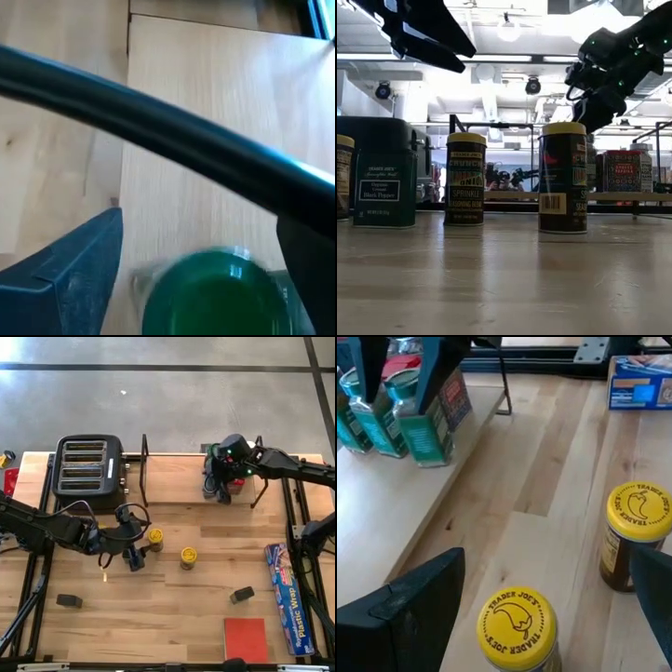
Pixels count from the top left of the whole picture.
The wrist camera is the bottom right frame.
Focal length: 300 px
Prompt: How far off are the gripper fingertips from the yellow-lidded jar seen at (x=519, y=625)? Report lengths in cm. Round it. Tell me briefly.
Response: Looks like 8 centimeters.

